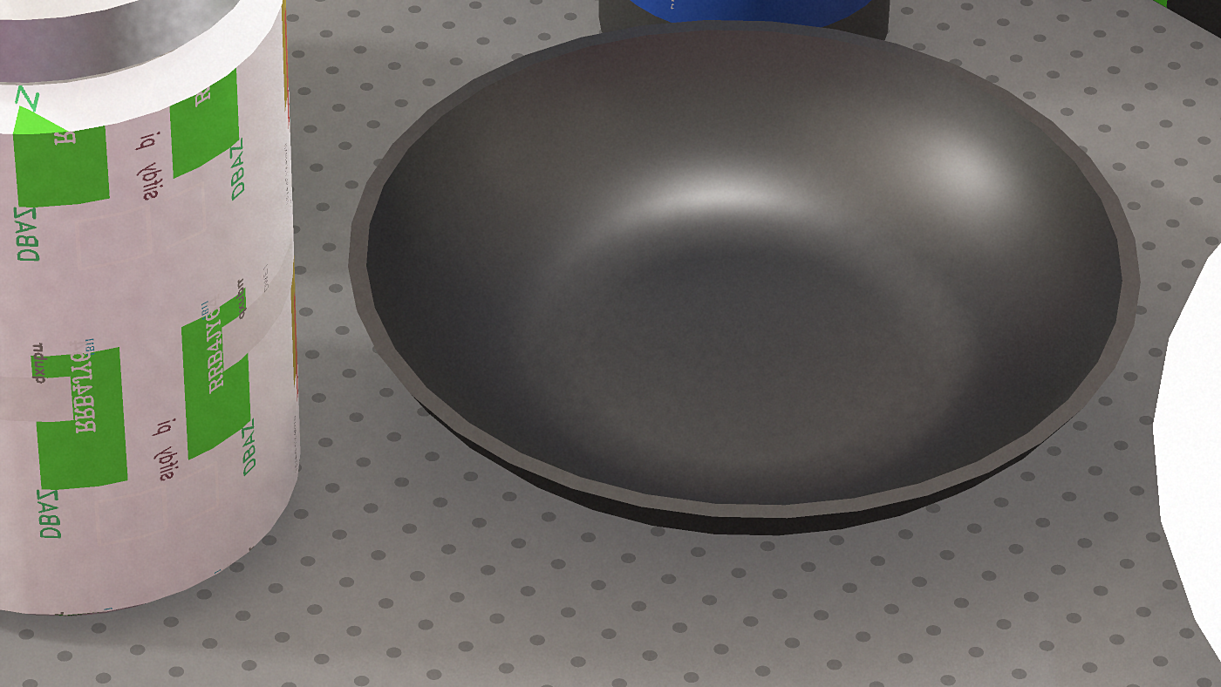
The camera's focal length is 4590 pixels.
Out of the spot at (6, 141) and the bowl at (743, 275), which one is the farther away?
bowl at (743, 275)
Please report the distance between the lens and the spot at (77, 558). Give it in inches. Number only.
27.9
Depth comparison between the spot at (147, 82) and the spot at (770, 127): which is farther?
spot at (770, 127)
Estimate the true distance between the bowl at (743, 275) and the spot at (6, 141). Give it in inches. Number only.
6.7
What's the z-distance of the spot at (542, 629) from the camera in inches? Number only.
28.5
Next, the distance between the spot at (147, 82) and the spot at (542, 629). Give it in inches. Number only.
4.7
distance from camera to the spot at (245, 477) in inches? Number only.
28.3
